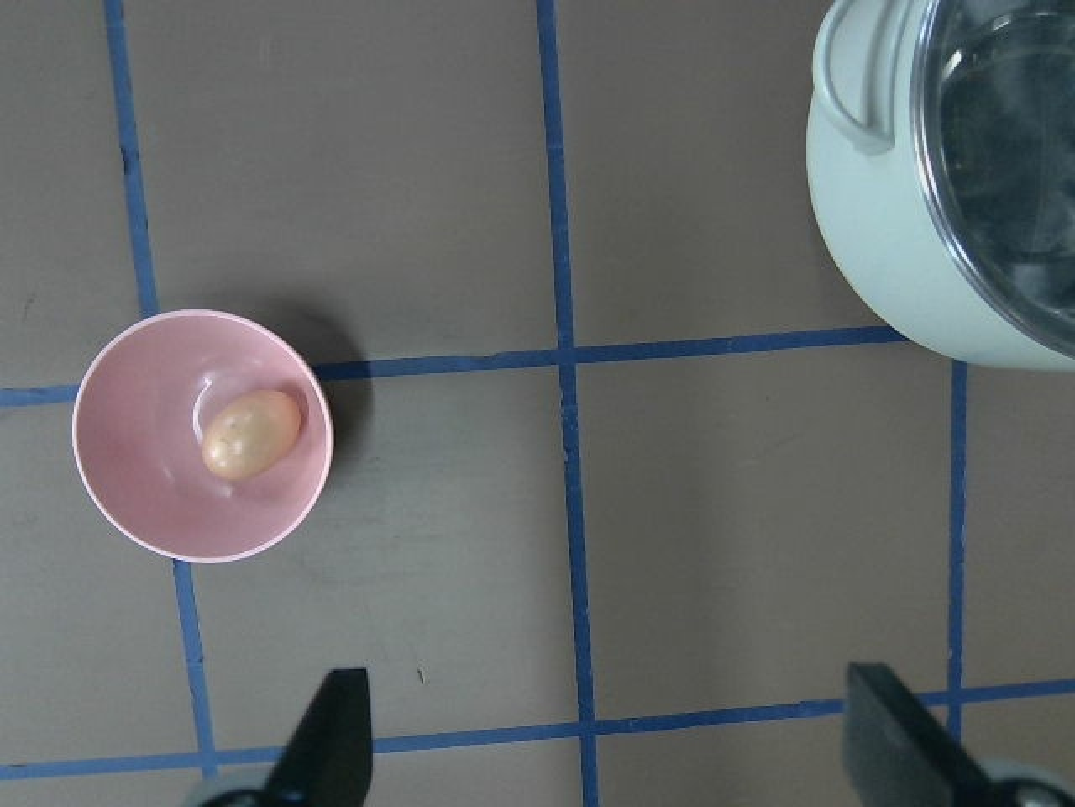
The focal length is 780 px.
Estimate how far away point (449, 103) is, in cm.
44.2
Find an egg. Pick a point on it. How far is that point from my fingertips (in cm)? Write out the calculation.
Where the fingertips would meet: pixel (602, 685), depth ≈ 16.0 cm
Egg: pixel (252, 436), depth ≈ 44.2 cm
Forward = object depth − fingertip depth = 44.2 − 16.0 = 28.2 cm
Right of the fingertips ≈ -17.8 cm
Down from the fingertips ≈ -3.9 cm
Total distance = √(forward² + right² + down²) = √(28.2² + (-17.8)² + (-3.9)²) = 33.6 cm
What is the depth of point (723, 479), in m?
0.478
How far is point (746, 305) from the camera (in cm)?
46.4
